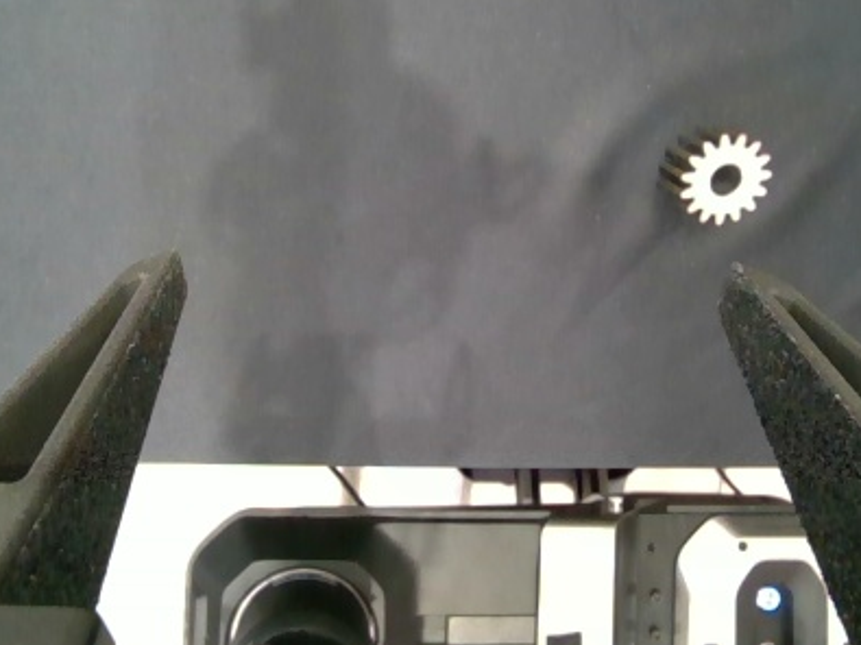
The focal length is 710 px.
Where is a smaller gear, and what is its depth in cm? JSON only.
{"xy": [716, 173], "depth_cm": 32.8}
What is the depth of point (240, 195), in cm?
33.1
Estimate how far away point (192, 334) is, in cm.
35.8
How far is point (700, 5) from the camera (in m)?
0.310
